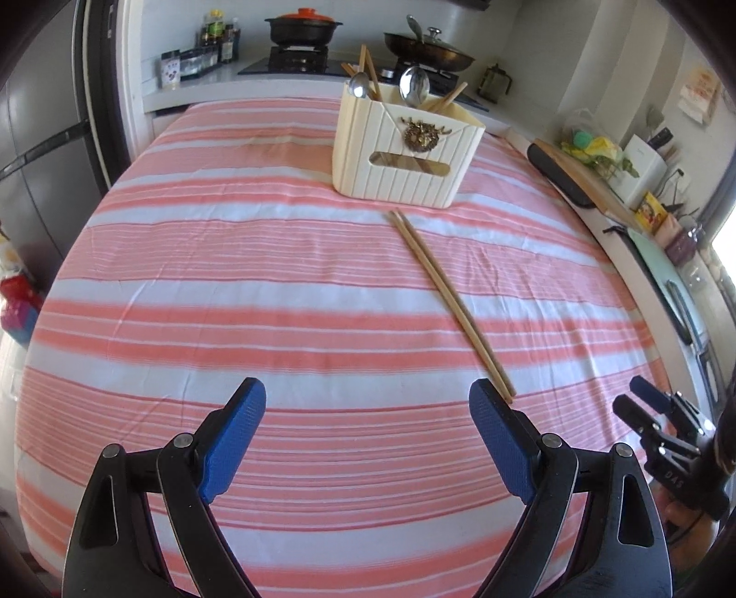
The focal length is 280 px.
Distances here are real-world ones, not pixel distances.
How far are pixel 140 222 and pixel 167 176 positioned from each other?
0.10 meters

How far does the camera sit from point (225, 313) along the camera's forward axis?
0.20 meters

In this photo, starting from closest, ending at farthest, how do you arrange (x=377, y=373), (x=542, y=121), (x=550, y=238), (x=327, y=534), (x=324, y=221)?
(x=327, y=534), (x=377, y=373), (x=324, y=221), (x=550, y=238), (x=542, y=121)

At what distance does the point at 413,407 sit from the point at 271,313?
0.13 m

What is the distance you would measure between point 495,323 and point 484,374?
6.0cm

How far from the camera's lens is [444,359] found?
0.724 feet

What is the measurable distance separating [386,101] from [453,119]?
0.13m

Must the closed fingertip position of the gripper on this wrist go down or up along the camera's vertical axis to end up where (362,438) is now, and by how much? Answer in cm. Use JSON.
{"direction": "down", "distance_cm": 5.4}

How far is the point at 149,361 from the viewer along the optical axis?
0.17 meters

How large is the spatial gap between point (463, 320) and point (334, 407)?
136mm

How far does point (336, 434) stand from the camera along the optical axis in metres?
0.17

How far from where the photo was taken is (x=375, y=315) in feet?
0.76

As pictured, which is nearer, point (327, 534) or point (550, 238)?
point (327, 534)

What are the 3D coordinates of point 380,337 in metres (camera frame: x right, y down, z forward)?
(0.012, 0.026, 0.222)

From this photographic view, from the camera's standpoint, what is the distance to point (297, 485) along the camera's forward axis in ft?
0.48

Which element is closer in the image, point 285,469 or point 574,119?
point 285,469

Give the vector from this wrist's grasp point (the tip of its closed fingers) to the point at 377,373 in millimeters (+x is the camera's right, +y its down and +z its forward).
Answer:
(9, 16, 73)

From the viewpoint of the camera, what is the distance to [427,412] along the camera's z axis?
0.19 metres

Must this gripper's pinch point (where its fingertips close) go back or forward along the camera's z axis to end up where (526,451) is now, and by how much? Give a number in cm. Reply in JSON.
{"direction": "back", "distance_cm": 6.6}

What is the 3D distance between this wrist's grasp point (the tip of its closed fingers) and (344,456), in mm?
73

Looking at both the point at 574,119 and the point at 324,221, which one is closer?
the point at 324,221

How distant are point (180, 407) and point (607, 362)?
1.467 ft

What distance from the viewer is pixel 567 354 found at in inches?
9.95

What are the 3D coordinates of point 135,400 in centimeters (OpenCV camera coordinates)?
(-16.6, 7.0, 14.7)

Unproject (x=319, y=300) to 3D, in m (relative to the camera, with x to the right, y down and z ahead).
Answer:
(-0.038, -0.003, 0.231)

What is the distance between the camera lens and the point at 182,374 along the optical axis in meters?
0.17

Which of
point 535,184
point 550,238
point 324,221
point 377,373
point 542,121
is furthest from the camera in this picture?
point 542,121
